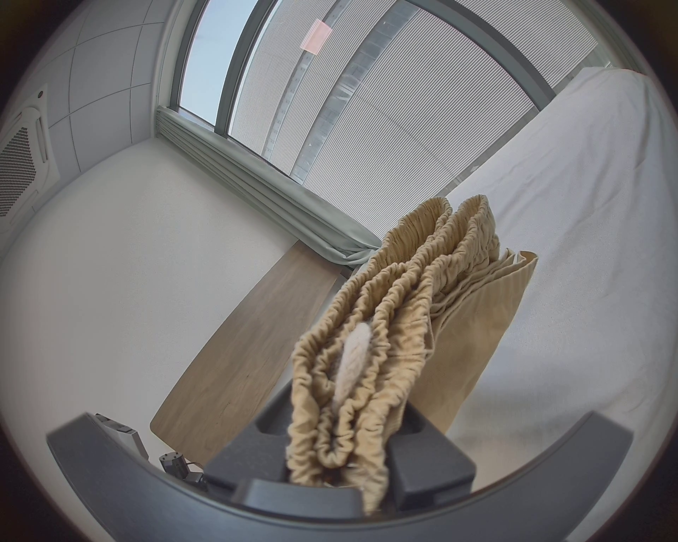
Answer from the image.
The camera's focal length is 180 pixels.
[INFO] the spot at pixel (370,136)-the spot at pixel (192,158) closer to camera: The spot at pixel (370,136)
[INFO] greater camera distance (the spot at pixel (205,416), the spot at pixel (391,136)): The spot at pixel (391,136)
[INFO] depth at the spot at pixel (223,159): 109.6 centimetres
